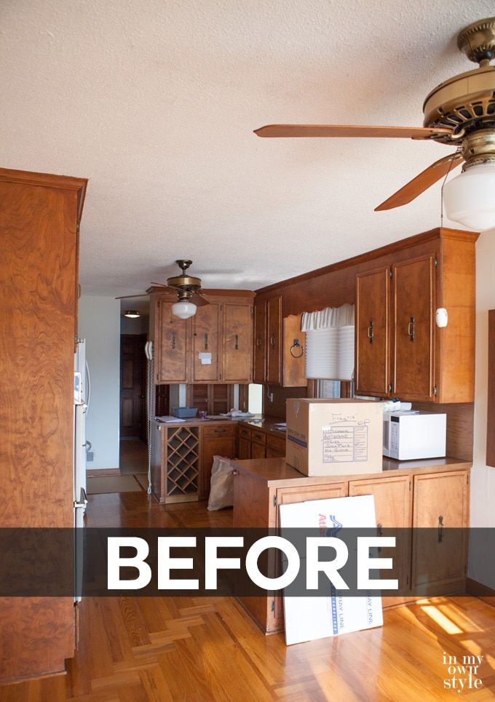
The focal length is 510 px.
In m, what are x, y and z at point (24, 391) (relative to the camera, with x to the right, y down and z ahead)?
(-1.06, 0.19, 2.44)

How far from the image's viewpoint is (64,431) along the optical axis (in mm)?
2504

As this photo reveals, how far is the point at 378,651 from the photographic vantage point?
2.74m

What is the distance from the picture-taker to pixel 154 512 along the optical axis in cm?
520

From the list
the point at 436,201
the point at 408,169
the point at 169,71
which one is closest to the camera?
the point at 169,71

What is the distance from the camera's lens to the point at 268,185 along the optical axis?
250 centimetres

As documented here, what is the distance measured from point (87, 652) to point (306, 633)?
1184mm

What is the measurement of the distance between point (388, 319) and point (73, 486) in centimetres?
239

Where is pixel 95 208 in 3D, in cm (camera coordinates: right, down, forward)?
(-86, -81, 289)

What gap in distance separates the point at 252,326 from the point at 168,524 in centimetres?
256

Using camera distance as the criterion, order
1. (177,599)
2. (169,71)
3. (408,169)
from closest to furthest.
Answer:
1. (169,71)
2. (408,169)
3. (177,599)

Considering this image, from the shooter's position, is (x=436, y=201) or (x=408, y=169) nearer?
(x=408, y=169)

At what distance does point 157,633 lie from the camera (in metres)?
2.91

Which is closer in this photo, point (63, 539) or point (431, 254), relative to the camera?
point (63, 539)

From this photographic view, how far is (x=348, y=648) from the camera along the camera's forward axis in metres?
2.77

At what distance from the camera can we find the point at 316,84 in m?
1.57

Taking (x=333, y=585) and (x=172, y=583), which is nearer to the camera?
(x=333, y=585)

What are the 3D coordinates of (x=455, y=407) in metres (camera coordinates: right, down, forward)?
(1.46, 0.40, 3.59)

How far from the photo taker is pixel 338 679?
2.48 metres

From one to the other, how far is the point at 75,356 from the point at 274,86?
68.8 inches

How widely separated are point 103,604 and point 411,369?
2536 mm

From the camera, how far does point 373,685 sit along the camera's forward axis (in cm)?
244

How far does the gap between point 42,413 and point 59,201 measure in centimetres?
103
